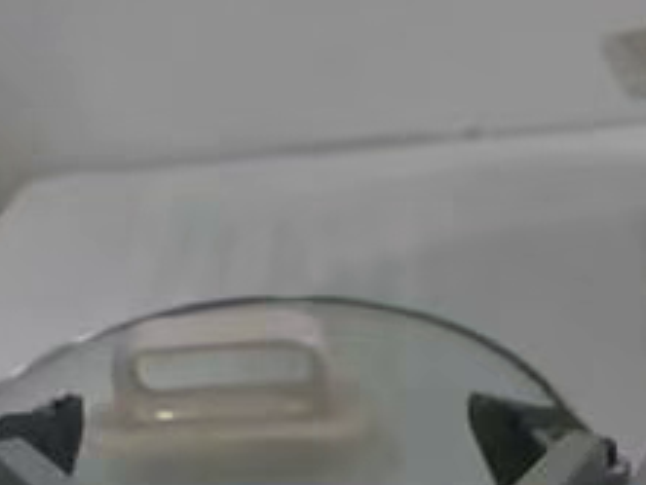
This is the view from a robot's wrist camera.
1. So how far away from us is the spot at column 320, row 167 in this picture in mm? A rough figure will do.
726 mm or so.
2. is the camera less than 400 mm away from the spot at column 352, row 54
No
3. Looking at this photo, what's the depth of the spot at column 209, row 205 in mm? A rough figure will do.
Its depth is about 678 mm.
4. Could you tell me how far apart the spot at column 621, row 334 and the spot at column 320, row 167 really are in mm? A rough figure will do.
I get 303 mm.
